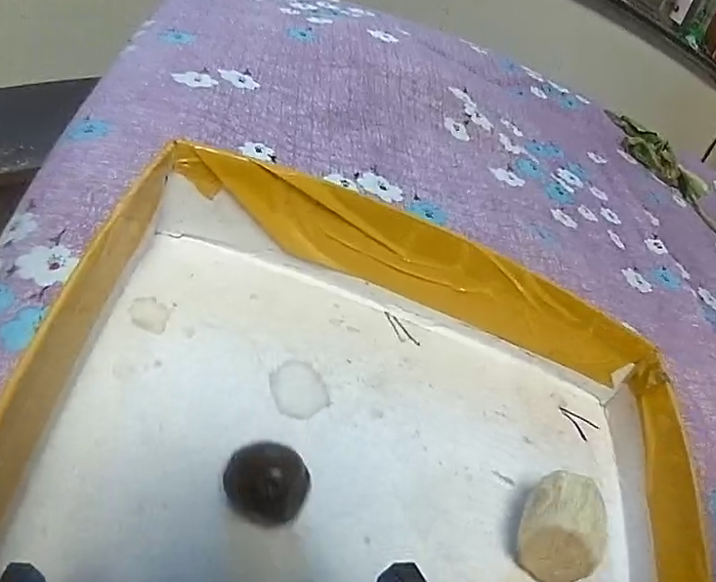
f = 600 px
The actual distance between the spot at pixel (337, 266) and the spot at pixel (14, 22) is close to 122 cm.
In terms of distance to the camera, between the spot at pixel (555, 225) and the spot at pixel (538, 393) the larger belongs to the spot at pixel (555, 225).
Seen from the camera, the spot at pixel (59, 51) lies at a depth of 112 cm.
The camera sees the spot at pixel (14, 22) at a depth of 105 cm.
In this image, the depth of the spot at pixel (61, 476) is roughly 14 cm.
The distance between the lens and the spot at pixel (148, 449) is 16 cm.
